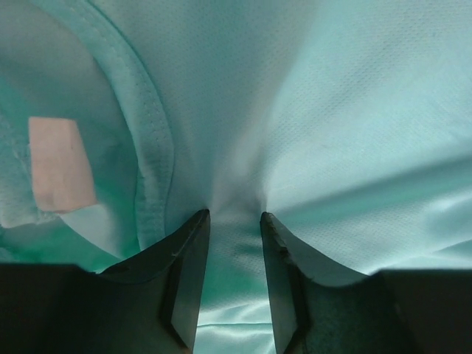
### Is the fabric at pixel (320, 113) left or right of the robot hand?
right

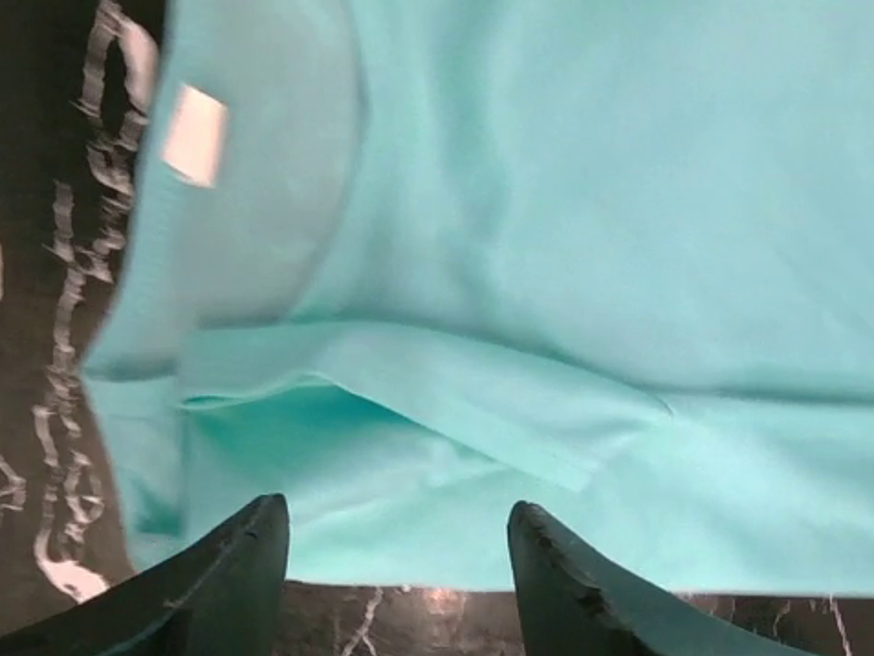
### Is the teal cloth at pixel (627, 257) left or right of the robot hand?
right

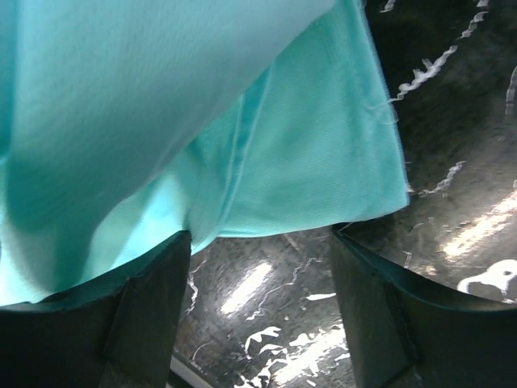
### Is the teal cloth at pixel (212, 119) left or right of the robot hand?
left

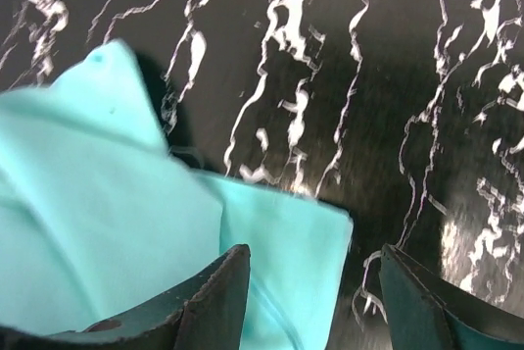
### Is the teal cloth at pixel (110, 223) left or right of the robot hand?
left

